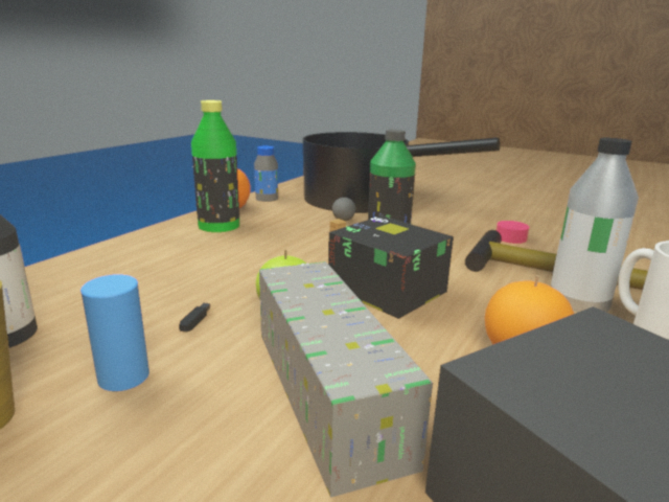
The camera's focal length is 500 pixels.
Camera-to-spot at (x=387, y=298) range?

Approx. 53.3cm.

Camera-to-pot at (x=352, y=165) range?

Approx. 85.3cm.

Camera-to-spot at (x=315, y=432) range?

Approx. 33.1cm.

Camera-to-plug at (x=193, y=317) range?

Approx. 50.1cm.

